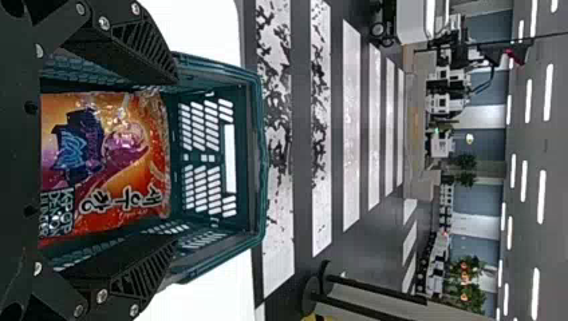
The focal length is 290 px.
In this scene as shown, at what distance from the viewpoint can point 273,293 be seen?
2.041 m

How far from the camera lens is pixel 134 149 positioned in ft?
1.054

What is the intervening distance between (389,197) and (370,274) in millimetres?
1453

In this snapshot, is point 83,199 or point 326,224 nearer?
point 83,199

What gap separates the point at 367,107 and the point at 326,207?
1649 mm

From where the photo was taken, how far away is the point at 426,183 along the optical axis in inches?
241.23

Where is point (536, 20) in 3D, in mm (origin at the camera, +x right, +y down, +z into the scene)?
(6587, -3627, 7535)

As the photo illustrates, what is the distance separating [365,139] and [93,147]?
3662mm

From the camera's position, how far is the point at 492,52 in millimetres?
5110

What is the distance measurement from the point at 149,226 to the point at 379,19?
4.586 m

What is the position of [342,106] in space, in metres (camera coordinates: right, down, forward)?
(0.601, -0.548, 3.007)

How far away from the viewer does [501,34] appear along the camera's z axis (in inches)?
425.49

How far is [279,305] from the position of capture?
211.6 cm

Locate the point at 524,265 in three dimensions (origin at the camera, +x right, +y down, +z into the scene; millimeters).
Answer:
(6534, 2902, 7830)

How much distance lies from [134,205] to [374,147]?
404.4 cm

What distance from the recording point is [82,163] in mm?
279

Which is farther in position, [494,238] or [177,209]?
[494,238]

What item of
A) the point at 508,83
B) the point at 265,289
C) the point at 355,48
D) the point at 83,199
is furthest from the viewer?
the point at 508,83

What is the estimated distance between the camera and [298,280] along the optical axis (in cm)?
233.9

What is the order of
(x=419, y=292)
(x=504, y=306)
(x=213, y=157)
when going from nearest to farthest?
(x=213, y=157), (x=419, y=292), (x=504, y=306)

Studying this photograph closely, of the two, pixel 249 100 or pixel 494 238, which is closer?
pixel 249 100

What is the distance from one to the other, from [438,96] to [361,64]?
5.567 metres

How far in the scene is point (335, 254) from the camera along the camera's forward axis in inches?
118.61
